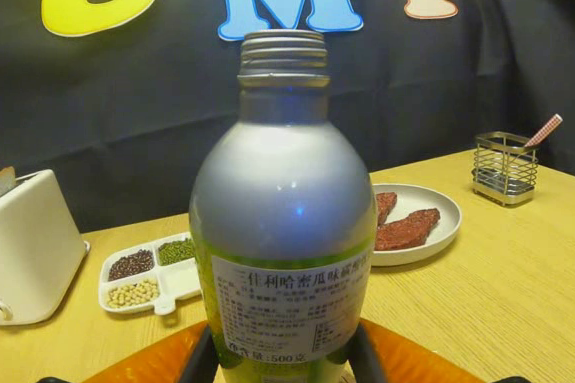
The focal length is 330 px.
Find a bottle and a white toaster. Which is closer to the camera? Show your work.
Bottle: at (282, 217), depth ≈ 8.6 cm
White toaster: at (11, 242), depth ≈ 24.9 cm
Depths: 8.6 < 24.9
Answer: bottle
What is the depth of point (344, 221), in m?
0.092
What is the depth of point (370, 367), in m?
0.103
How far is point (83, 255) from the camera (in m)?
0.427
